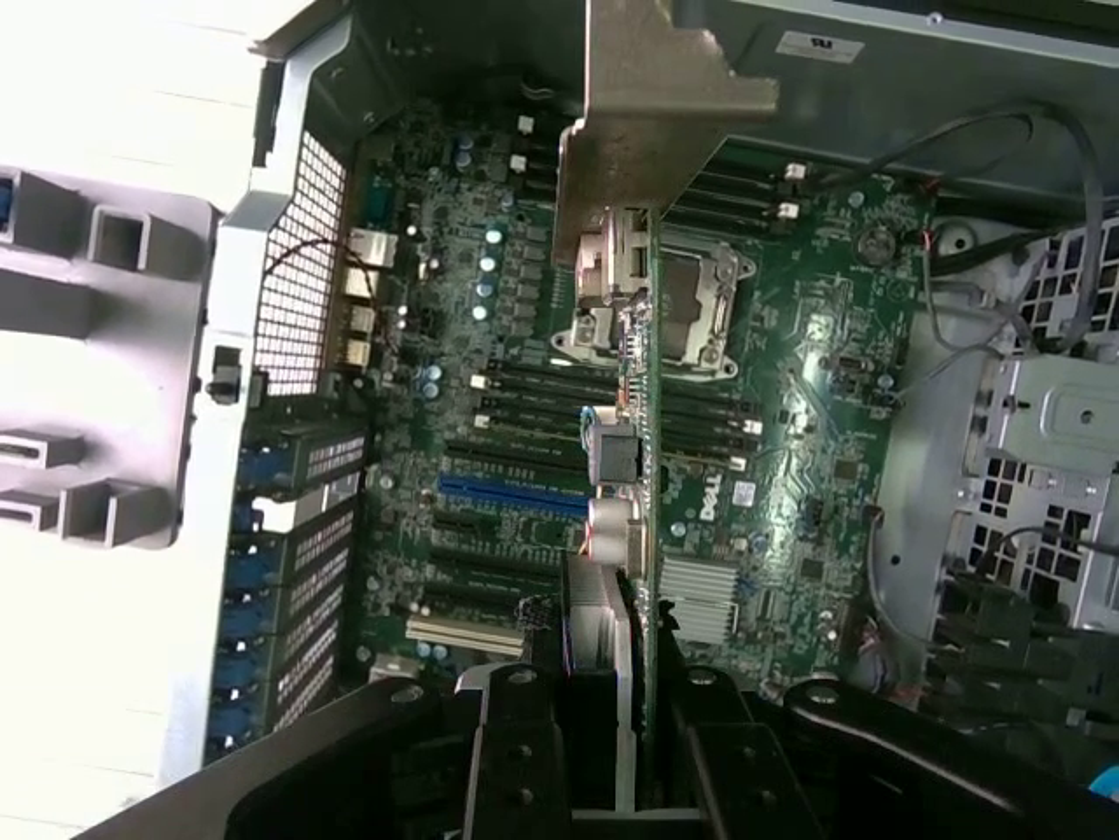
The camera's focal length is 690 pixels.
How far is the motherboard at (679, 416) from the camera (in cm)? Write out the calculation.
True size ≈ 29.6 cm
Endpoints: (353, 384), (887, 437)
Apparent size = √((887 − 353)² + (437 − 384)²) = 537 px
Depth = focal length × true size ÷ apparent size = 690 × 29.6 ÷ 537 = 38.0 cm
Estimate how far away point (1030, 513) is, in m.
0.353
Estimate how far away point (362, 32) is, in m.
0.251
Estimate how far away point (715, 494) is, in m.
0.385
